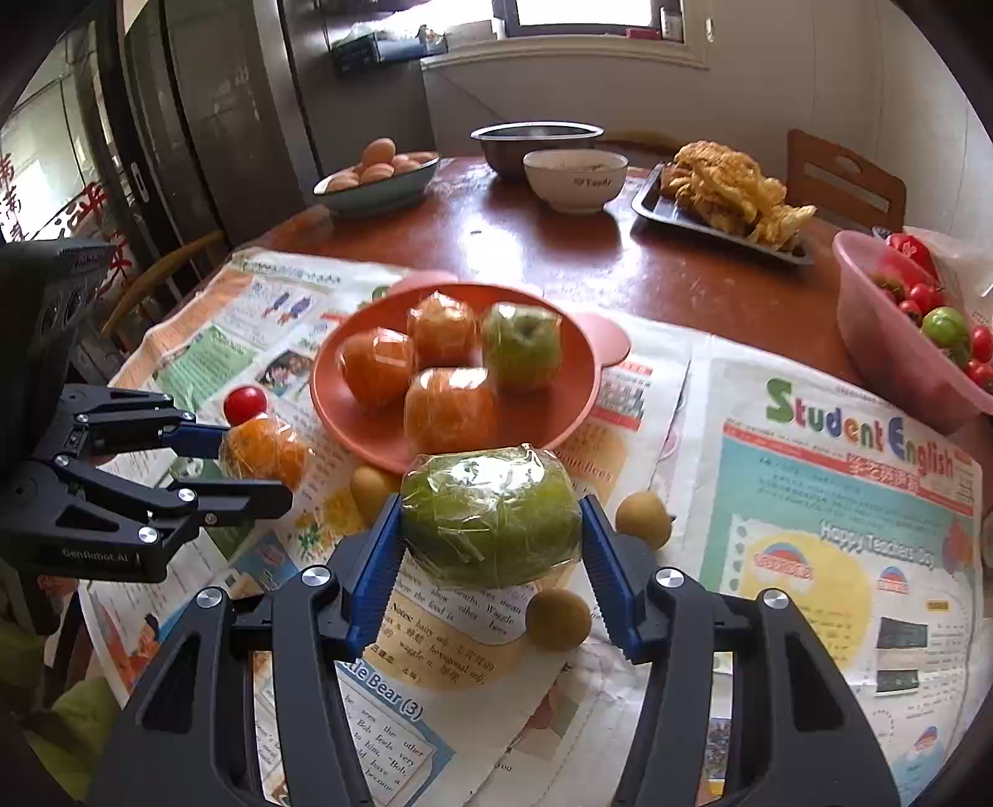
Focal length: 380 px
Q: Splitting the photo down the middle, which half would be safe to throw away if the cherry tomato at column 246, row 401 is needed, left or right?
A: right
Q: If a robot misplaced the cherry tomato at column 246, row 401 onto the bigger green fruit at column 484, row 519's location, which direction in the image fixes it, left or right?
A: left
